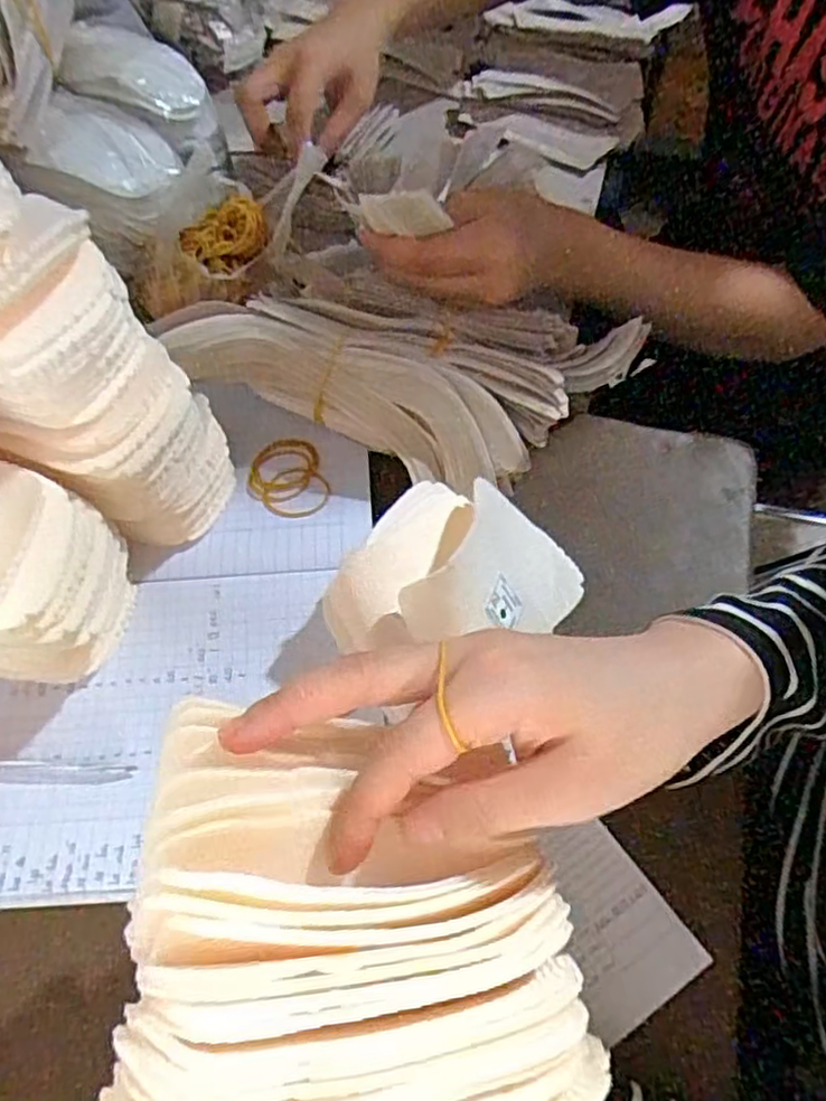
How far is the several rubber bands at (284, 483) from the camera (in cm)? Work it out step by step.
Edges: (247, 483), (330, 483)
Real size ≈ 5.4 cm
Size in the image = 330 − 247 = 83 px
Focal length ≈ 740 px
Depth = focal length × real size / size in the image = 740 × 5.4 / 83 = 48.1 cm
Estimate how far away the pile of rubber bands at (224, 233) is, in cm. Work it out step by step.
Edges: (196, 262), (263, 207)
Real size ≈ 6.2 cm
Size in the image = √((263 − 196)² + (262 − 207)²) = 87 px
Depth = focal length × real size / size in the image = 740 × 6.2 / 87 = 52.7 cm
